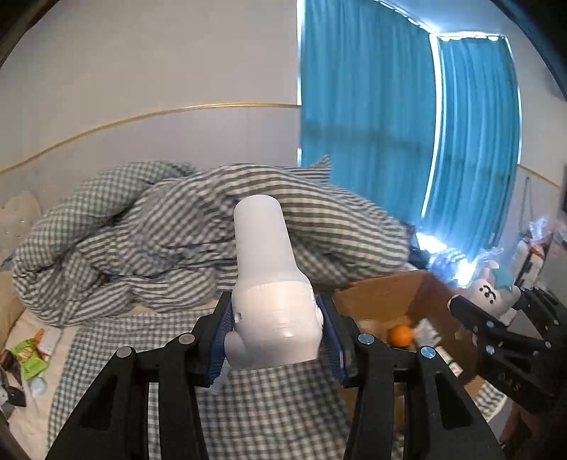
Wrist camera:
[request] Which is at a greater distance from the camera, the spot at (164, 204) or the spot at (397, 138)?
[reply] The spot at (397, 138) is deeper.
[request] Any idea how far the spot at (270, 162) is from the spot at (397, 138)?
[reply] Around 1182 millimeters, point to point.
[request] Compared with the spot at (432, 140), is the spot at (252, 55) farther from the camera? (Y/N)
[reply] N
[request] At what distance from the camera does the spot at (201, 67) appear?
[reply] Close to 904 millimeters.
